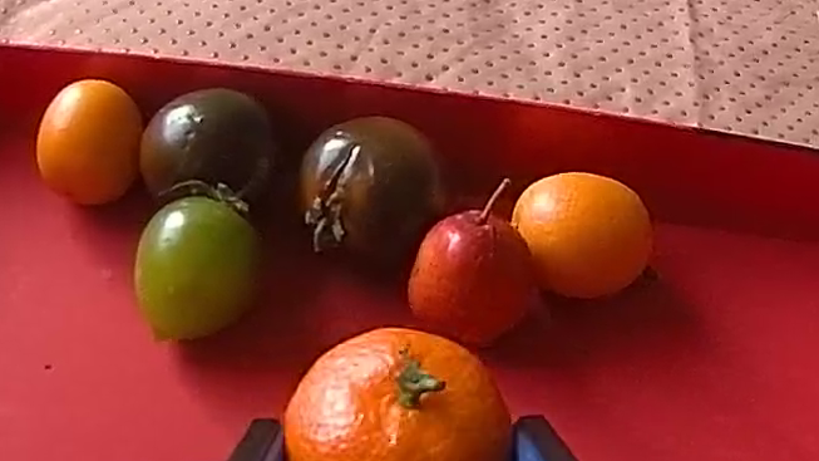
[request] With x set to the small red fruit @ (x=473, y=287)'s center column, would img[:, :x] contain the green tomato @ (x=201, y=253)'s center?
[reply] yes
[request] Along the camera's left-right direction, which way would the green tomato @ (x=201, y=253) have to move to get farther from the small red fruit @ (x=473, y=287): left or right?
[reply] left
